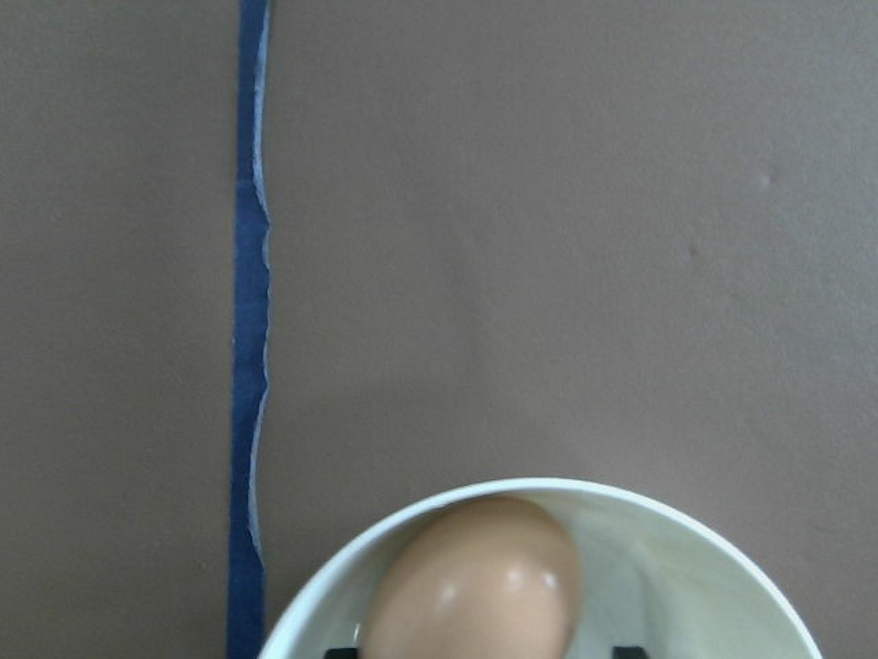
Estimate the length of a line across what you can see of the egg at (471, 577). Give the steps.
Real span ≈ 4.5 cm
Edges: (383, 577), (580, 577)
Apparent span = 580 − 383 = 197 px
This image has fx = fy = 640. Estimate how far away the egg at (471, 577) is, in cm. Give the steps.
Depth = focal length × real span / apparent span = 640 × 4.5 / 197 = 14.6 cm
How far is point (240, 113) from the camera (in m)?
0.180
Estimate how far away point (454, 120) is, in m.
0.180
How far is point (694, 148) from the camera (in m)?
0.179
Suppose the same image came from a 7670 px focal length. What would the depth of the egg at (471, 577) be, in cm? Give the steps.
Depth = focal length × real span / apparent span = 7670 × 4.5 / 197 = 175.2 cm
